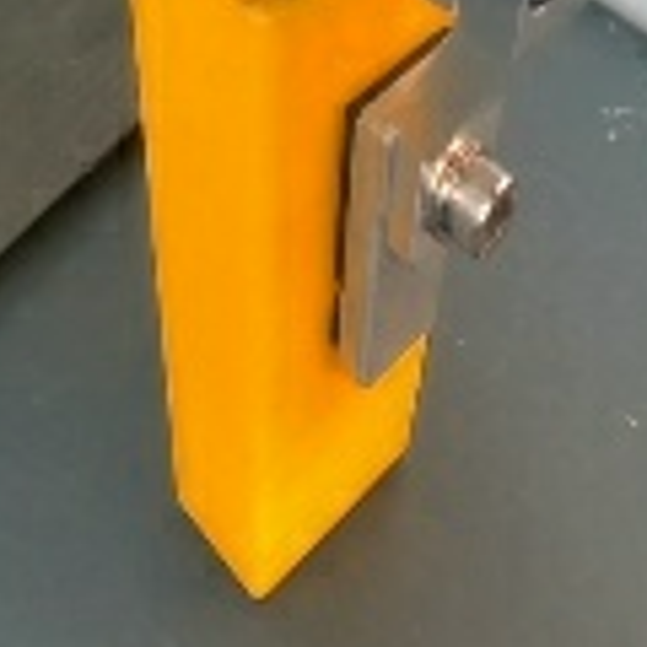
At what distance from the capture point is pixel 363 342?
14.3cm

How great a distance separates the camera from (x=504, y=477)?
0.640 ft

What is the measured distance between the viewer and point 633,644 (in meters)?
0.175

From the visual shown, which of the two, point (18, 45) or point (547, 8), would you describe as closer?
point (547, 8)

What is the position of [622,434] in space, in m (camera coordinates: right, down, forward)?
(0.071, 0.020, 0.203)

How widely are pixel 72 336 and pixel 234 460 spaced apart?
70 mm

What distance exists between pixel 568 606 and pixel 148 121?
0.373 feet

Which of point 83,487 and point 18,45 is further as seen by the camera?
point 18,45

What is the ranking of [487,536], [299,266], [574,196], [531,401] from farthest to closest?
1. [574,196]
2. [531,401]
3. [487,536]
4. [299,266]

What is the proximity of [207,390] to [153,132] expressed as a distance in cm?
3.9

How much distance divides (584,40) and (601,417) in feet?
0.389

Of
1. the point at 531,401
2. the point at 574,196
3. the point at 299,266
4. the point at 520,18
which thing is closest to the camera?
the point at 520,18

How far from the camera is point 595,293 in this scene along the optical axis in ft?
0.745

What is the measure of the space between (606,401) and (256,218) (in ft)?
0.381

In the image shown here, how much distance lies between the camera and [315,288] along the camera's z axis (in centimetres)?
14.3

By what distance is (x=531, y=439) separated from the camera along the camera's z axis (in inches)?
7.92

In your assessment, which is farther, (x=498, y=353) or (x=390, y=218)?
(x=498, y=353)

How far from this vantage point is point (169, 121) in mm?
133

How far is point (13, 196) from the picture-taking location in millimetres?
216

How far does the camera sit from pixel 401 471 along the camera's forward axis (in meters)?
0.194

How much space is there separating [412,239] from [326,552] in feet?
0.234

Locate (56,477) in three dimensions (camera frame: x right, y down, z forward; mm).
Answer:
(-61, 26, 188)

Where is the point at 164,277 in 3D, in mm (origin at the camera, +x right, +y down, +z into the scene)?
(-29, -6, 153)
